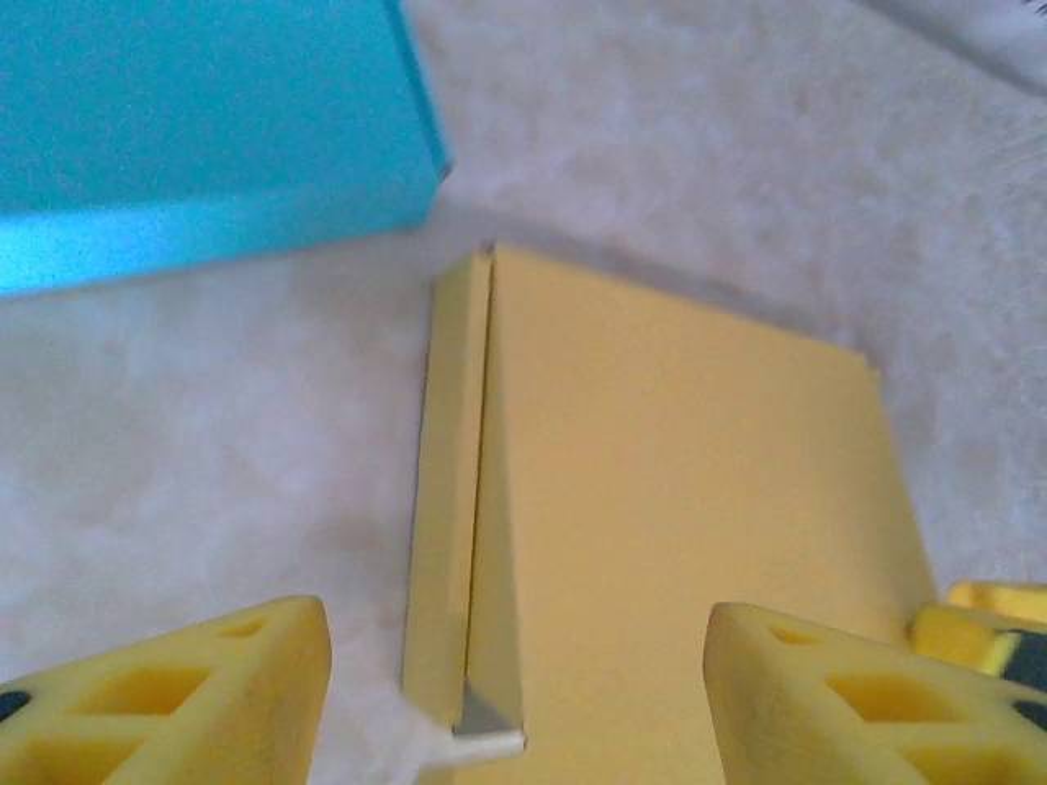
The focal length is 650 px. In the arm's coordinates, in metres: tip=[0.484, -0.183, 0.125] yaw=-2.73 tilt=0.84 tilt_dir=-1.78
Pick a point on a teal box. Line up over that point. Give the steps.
Teal box: at (198, 133)
Where the gripper would land: (310, 580)
Error right in the picture ≈ -0.044 m
Error up in the picture ≈ 0.107 m
Picture right, in the arm's axes = (cos(yaw), sin(yaw)) = (cos(-2.73), sin(-2.73)) = (-0.916, -0.400)
Picture up, in the arm's axes = (-sin(yaw), cos(yaw)) = (0.400, -0.916)
Move = error right × picture right + error up × picture up = -0.044 × (-0.916, -0.400) + 0.107 × (0.400, -0.916) = (0.083, -0.080) m
New position = tip + move = (0.484, -0.183) + (0.083, -0.080) = (0.567, -0.263) m
Length of the move = √(0.083² + (-0.080)²) = 0.115 m
Lined up before moving (within 0.02 m)? 0.115 ≥ 0.02, so no
